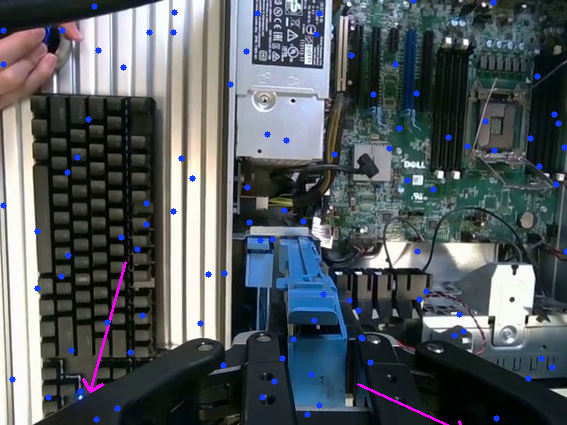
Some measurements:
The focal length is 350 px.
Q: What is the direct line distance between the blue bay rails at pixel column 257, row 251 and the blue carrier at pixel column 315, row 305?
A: ~14.7 cm
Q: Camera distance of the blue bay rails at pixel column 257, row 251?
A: ~26.5 cm
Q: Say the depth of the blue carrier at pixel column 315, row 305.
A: ~12.2 cm
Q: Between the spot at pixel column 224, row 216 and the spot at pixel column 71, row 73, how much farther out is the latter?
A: ~13.7 cm
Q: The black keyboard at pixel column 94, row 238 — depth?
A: ~37.5 cm
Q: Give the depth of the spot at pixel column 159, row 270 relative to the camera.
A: ~41.2 cm
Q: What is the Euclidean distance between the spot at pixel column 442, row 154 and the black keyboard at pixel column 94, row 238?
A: ~40.8 cm
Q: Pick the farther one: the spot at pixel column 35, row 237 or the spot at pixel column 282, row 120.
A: the spot at pixel column 35, row 237
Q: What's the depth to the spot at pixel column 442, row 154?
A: ~41.4 cm
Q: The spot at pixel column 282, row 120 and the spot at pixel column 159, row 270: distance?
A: ~25.6 cm
